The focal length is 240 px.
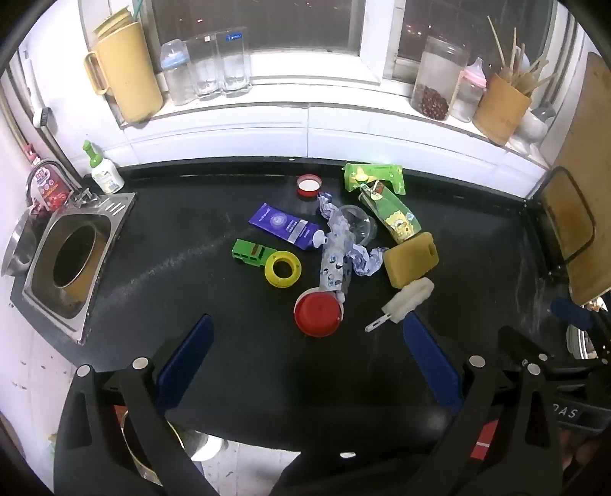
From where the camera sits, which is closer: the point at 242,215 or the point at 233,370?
the point at 233,370

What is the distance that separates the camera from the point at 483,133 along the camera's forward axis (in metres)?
0.348

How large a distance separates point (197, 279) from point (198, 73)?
429 mm

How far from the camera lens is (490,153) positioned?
374 millimetres

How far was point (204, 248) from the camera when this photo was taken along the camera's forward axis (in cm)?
41.1

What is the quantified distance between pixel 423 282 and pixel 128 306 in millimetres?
528

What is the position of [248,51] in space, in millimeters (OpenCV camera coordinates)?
(-114, -385, 331)

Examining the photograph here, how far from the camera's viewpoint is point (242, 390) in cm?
29.3

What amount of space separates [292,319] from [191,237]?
0.832ft

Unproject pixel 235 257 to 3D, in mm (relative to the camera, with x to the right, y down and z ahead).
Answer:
(-124, 17, 392)

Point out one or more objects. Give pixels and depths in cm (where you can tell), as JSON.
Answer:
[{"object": "green toy truck", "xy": [250, 253], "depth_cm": 38.0}, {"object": "purple tube", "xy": [285, 226], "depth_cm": 42.3}, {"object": "small red cap", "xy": [308, 185], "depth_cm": 46.9}, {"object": "yellow ring", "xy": [283, 268]}, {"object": "black counter", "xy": [267, 382], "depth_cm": 30.1}, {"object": "spotted wrapper", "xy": [335, 263], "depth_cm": 37.4}]

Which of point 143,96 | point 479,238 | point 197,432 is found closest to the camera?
point 197,432

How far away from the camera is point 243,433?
25.8 cm

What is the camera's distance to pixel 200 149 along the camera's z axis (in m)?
0.463

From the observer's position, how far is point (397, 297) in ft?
1.080

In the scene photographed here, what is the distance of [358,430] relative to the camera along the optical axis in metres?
0.262

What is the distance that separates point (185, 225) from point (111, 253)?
0.694 feet

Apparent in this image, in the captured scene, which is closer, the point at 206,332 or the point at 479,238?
the point at 206,332
